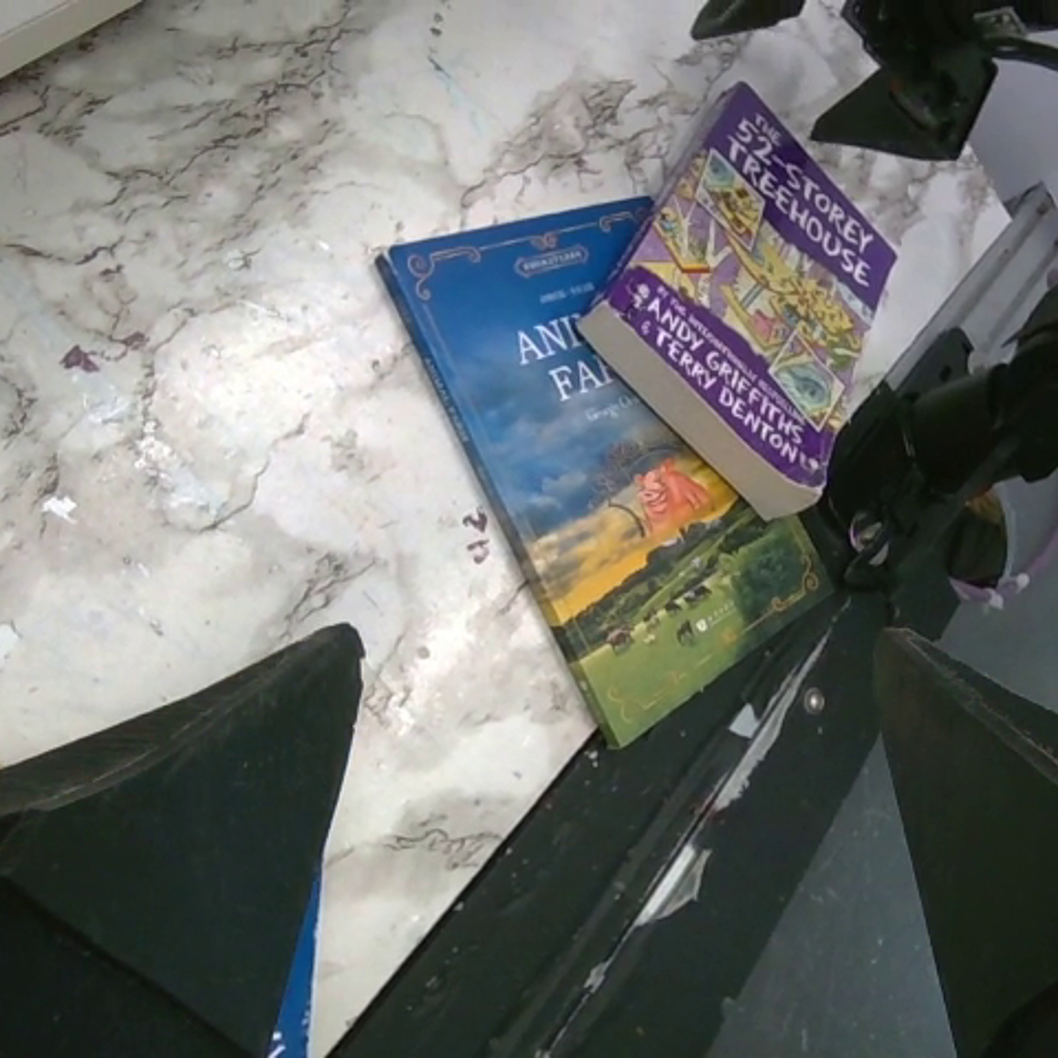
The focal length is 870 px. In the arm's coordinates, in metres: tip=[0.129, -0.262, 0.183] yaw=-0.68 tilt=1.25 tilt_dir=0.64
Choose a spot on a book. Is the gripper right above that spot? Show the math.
Book: at (660, 578)
Where the gripper would land: (318, 719)
Gap right in the picture: about 0.131 m
Gap up in the picture: about 0.066 m
Picture right, in the arm's axes = (cos(yaw), sin(yaw)) = (cos(-0.68), sin(-0.68)) = (0.778, -0.629)
Picture up, in the arm's axes = (-sin(yaw), cos(yaw)) = (0.629, 0.778)
Move = gap right * picture right + gap up * picture up = 0.131 * (0.778, -0.629) + 0.066 * (0.629, 0.778) = (0.143, -0.031) m
Goal = tip + move = (0.129, -0.262) + (0.143, -0.031) = (0.272, -0.293) m
Length of the move = sqrt(0.143^2 + (-0.031)^2) = 0.146 m
Lined up (within 0.02 m)? 0.146 >= 0.02, so no
